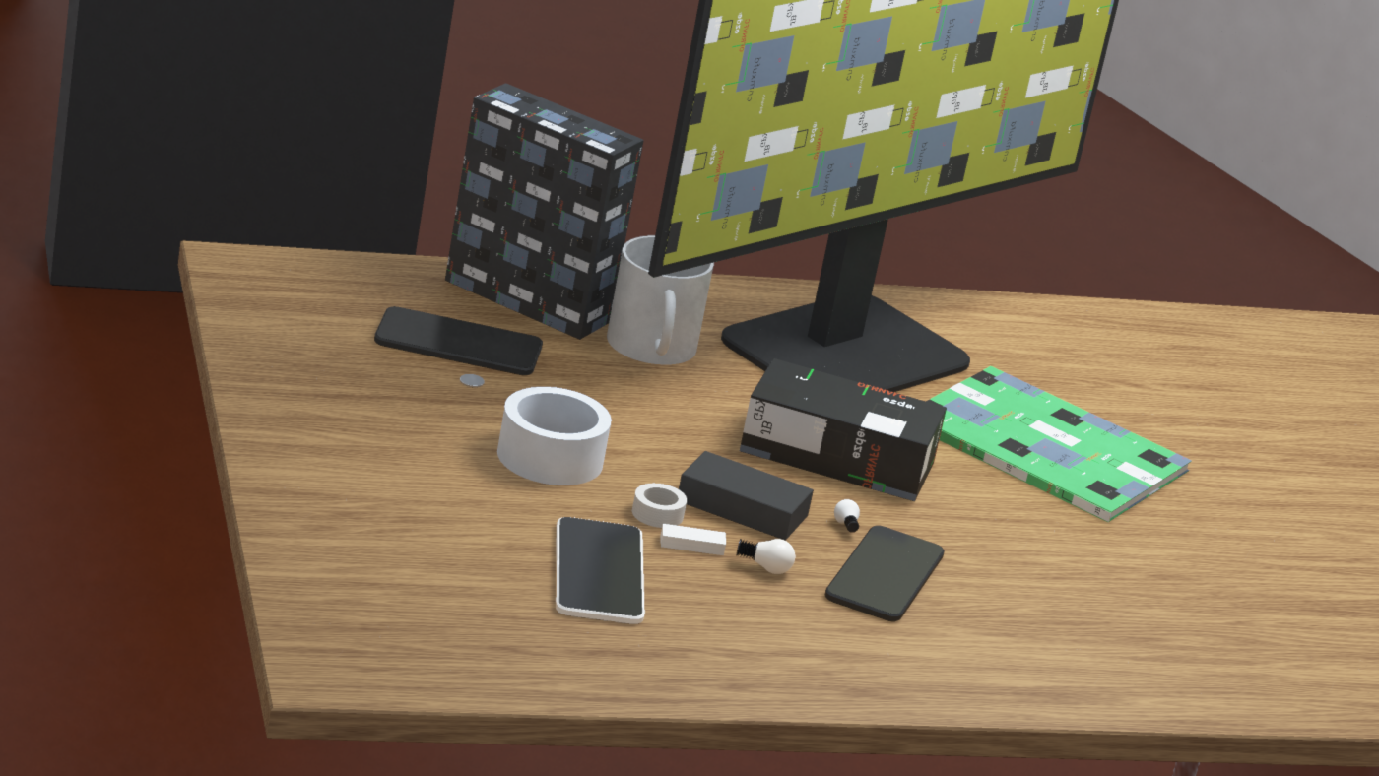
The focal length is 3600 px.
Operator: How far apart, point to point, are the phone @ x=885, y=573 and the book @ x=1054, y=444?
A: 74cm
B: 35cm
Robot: B
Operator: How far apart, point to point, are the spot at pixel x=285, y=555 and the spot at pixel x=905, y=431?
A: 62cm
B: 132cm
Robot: A
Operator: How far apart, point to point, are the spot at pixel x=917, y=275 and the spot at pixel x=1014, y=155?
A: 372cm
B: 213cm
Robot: B
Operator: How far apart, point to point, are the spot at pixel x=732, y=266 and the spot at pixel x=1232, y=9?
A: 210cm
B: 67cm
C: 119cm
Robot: C
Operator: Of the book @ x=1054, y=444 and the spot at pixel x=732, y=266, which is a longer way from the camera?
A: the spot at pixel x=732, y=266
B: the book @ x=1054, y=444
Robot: A
